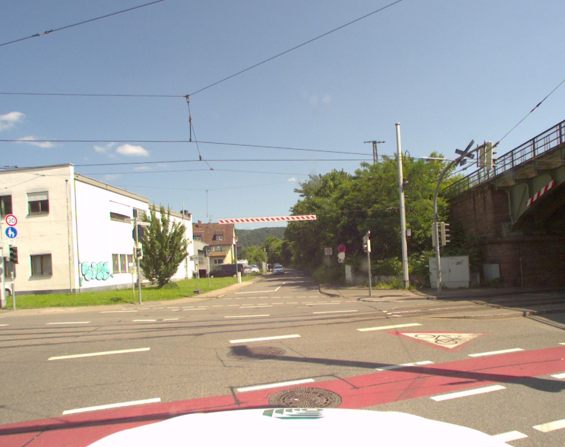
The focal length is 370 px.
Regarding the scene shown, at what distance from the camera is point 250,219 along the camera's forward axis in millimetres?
20830

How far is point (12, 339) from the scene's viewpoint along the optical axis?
9.20 m

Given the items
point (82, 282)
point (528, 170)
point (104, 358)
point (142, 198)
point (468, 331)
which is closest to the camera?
point (104, 358)

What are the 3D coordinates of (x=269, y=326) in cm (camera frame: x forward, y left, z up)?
(936, 34, -262)

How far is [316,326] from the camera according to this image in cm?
880

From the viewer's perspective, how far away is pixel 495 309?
1014 centimetres

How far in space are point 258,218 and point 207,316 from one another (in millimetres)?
9338

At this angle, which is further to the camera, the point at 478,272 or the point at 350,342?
the point at 478,272

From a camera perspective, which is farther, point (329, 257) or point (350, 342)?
point (329, 257)

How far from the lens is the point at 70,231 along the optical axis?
25.4 meters

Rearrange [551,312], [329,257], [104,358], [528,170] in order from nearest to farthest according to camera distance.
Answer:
[104,358]
[551,312]
[528,170]
[329,257]

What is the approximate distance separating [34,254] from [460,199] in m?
28.9

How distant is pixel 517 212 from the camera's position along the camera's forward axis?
19.7 m

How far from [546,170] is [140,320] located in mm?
17895

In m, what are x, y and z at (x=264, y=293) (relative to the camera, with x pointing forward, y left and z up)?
(23.32, 1.15, -4.43)

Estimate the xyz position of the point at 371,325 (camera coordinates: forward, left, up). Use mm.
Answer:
(8608, -2111, -2410)

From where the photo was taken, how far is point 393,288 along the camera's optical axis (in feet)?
69.5

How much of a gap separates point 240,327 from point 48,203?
22.6 metres

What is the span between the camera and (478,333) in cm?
748

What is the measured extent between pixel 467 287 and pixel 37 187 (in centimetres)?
2813

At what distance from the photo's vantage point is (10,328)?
11225mm

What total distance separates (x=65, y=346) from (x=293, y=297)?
44.0ft

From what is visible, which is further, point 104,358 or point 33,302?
point 33,302
